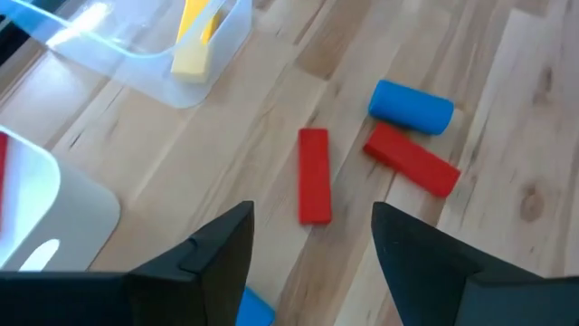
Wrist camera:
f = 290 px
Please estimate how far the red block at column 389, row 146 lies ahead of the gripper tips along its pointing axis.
135 mm
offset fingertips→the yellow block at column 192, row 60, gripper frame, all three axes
left by 82 mm / up by 55 mm / forward by 126 mm
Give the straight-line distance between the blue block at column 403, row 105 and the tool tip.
168 mm
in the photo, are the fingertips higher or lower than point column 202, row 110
lower
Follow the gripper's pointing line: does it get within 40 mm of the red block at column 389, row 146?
no
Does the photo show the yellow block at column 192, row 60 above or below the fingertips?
above
